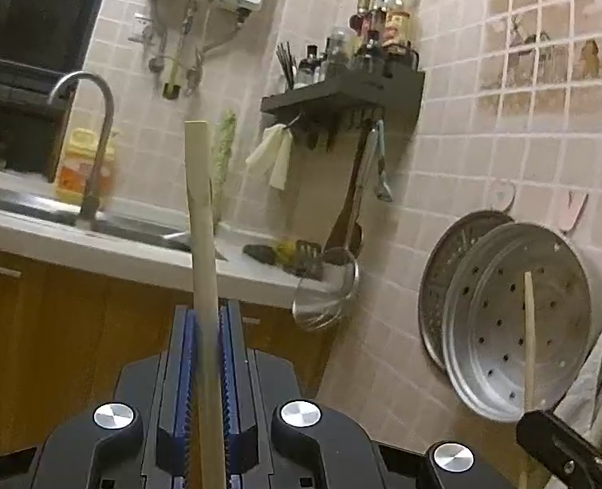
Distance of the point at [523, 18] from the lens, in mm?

About 719 mm.

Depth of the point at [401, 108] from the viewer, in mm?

About 972 mm.

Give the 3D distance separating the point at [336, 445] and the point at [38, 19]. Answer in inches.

About 64 in.

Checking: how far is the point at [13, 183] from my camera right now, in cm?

About 123 cm.

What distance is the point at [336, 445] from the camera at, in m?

About 0.08 m.

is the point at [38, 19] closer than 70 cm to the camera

No.

